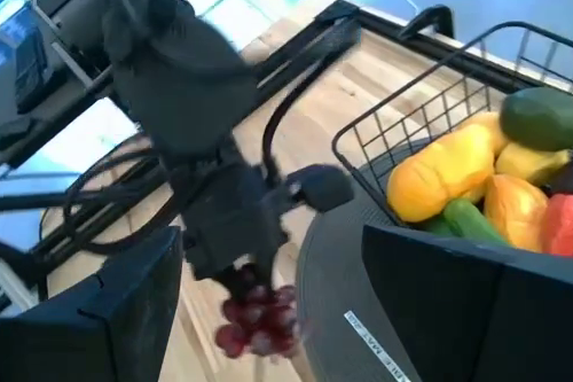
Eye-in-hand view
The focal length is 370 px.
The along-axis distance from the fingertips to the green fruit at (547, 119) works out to 241 mm.
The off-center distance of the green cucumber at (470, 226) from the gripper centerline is 192 mm right.
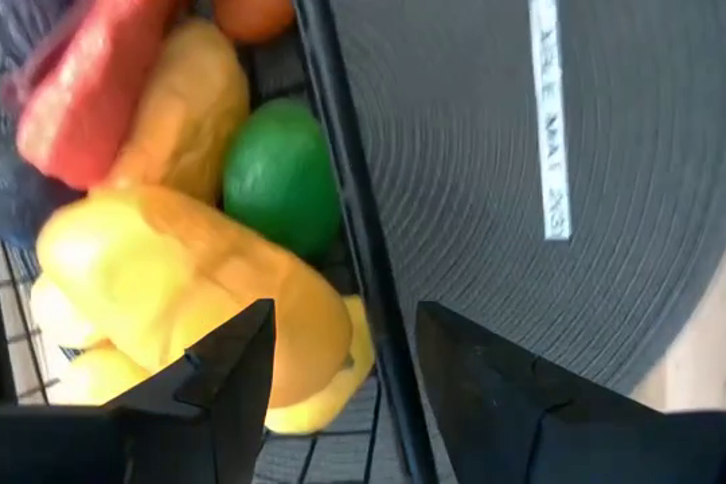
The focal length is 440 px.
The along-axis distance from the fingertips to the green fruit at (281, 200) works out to 73 mm.
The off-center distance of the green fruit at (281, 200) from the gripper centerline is 23 mm left.
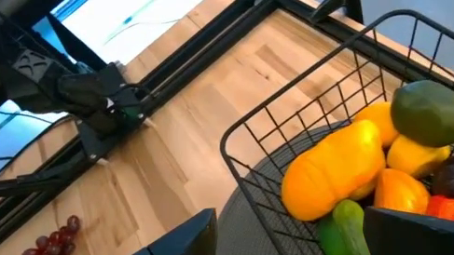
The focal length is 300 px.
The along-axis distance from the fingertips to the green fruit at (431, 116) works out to 174 mm.
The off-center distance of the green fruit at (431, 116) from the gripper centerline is 138 mm right.
